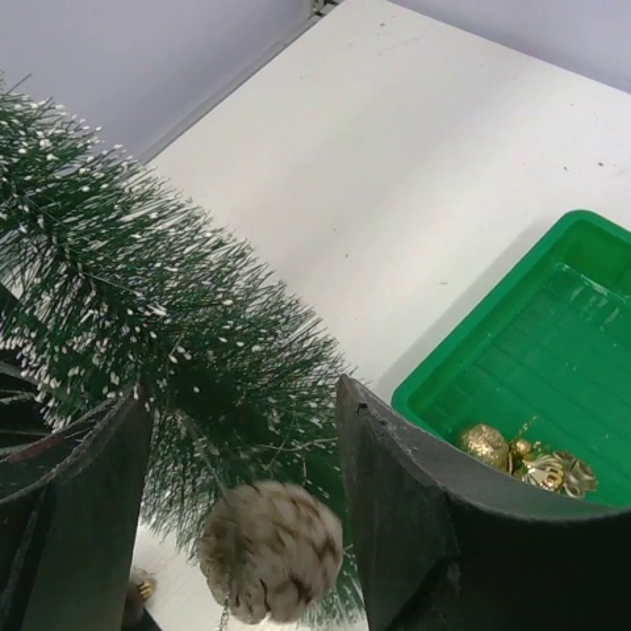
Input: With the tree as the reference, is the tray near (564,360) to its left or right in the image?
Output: right
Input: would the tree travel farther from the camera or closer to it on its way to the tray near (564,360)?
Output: farther
